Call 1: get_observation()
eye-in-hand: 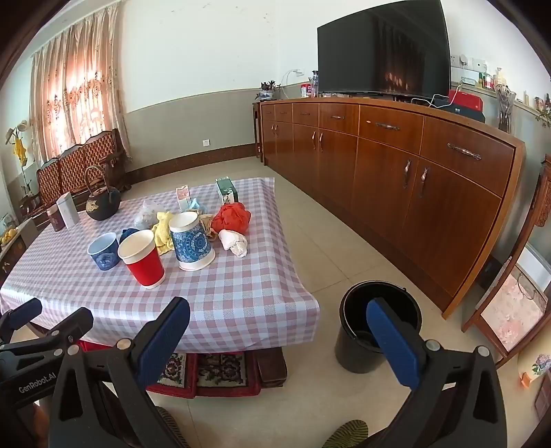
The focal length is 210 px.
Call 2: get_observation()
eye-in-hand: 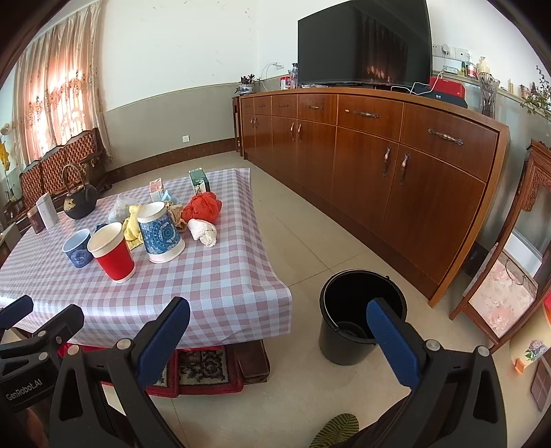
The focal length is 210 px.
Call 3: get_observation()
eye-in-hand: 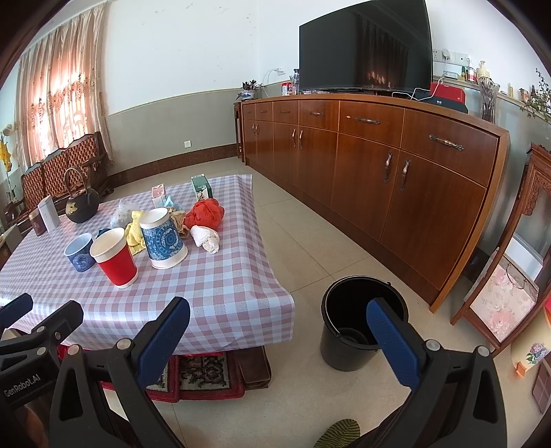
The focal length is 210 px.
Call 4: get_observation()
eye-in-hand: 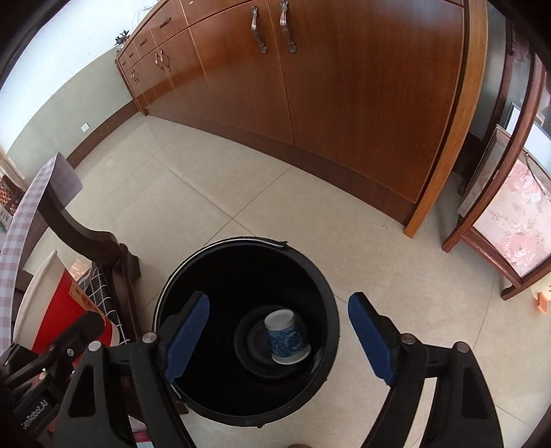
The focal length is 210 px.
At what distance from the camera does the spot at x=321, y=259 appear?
50.9 cm
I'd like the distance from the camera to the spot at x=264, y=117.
58.0 cm
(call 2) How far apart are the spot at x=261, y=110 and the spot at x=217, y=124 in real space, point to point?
113.0 cm
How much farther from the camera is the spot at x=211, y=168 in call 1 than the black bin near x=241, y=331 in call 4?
208.3 cm
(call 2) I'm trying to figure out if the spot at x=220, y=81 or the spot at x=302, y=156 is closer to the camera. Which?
the spot at x=302, y=156
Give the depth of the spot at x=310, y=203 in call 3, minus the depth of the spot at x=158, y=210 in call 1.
91.8 cm
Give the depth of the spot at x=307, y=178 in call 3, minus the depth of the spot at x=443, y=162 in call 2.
81.0 cm
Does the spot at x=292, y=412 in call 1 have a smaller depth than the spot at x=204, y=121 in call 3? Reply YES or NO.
YES
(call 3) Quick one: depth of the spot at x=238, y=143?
257.8 cm
